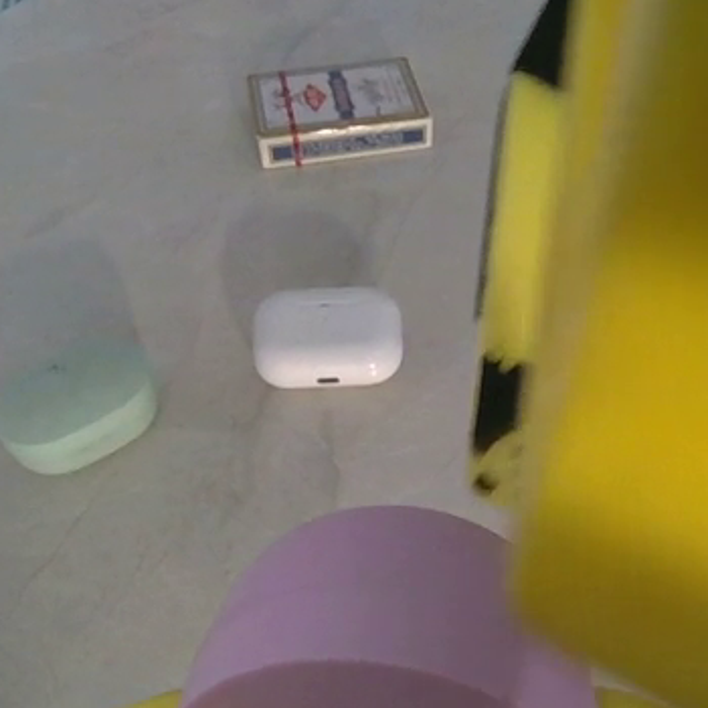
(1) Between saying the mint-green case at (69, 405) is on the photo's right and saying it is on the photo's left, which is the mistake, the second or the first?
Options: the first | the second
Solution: the first
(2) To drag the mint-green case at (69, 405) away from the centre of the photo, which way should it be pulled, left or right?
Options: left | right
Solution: left
